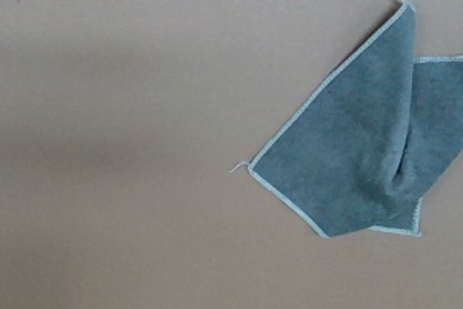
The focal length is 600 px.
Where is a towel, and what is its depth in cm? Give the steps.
Position in the image: (379, 146)
Opposite edges: (308, 223), (453, 56)
Size in the image = sqrt((453 - 308)**2 + (223 - 56)**2) = 221 px
True size ~ 22.9 cm
Depth = focal length * true size / size in the image = 600 * 22.9 / 221 = 62.2 cm
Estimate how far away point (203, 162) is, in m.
0.633
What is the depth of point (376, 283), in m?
0.658
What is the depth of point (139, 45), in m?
0.606
